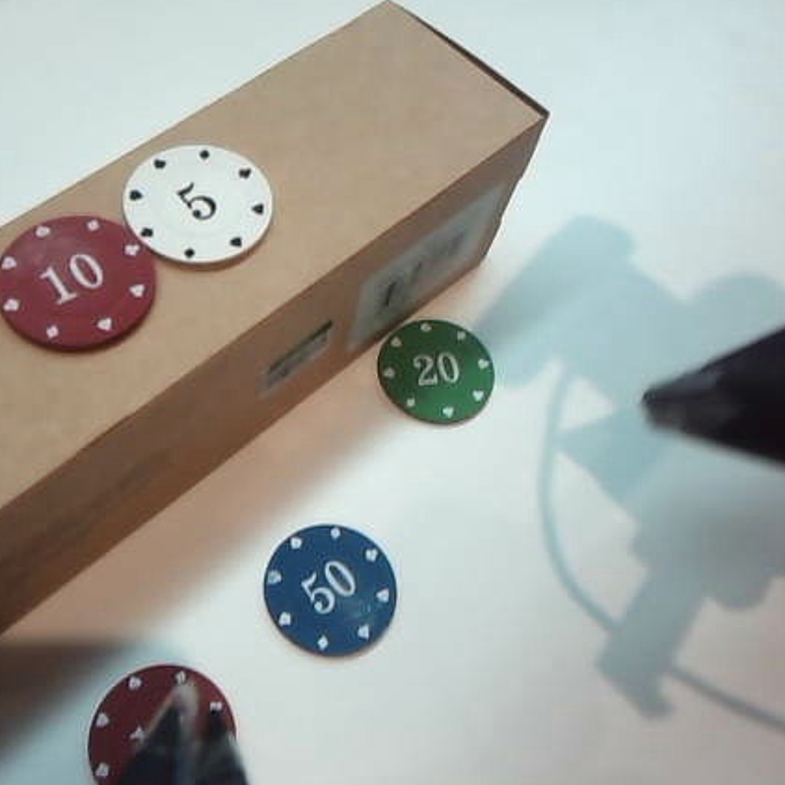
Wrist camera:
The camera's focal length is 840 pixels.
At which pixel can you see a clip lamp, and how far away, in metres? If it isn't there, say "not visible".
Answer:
not visible
